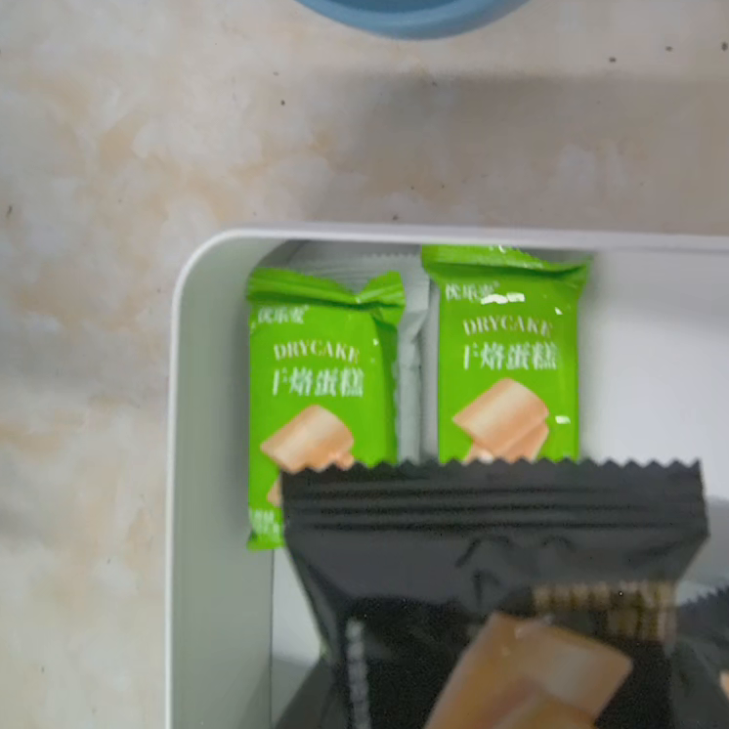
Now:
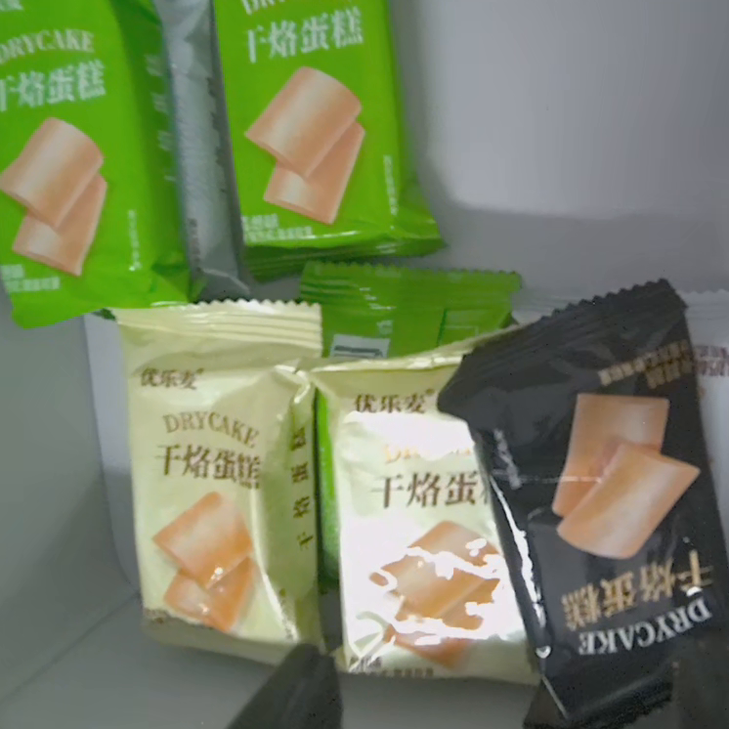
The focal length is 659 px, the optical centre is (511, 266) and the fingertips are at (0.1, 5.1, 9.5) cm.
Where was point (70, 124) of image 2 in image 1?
[330, 412]
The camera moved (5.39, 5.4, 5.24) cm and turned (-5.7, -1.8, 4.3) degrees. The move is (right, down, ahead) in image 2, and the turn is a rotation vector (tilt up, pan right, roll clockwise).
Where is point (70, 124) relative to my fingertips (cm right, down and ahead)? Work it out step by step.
Same point in image 1: (330, 412)
Lens distortion: small
Without the rotation = (330, 412) rotated by (5.7, 1.8, -4.3) degrees = (364, 356)
Shift in x = 364 - 70 = 294 px
Pixels from centre = 364 - 511 = -147 px
Depth = (focal length * move right - pixels from centre * move ahead) / shift = (659 * 5.39 - (-147) * 5.24) / 294 = (3552.01 - (-770.28)) / 294 = 4322.29 / 294 = 14.7 cm
Right of the camera ~ -9.9 cm
Down from the camera ~ -3.0 cm
Offset = (right, down, depth) - fingertips = (-9.9, -3.0, 14.7) - (0.1, 5.1, 9.5) = (-10.0, -8.1, 5.2) cm
Would the fingertips close on that exact spot? no
